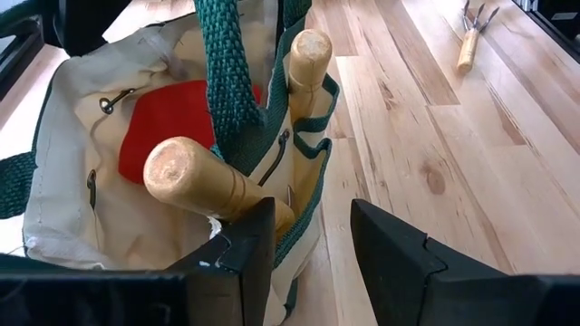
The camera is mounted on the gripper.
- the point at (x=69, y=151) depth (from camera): 0.140 metres.
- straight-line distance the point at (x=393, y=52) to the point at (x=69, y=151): 0.389 metres.
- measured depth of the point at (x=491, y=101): 0.343 metres.
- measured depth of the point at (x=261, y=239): 0.074 metres.
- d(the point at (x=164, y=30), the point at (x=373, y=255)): 0.161 metres.
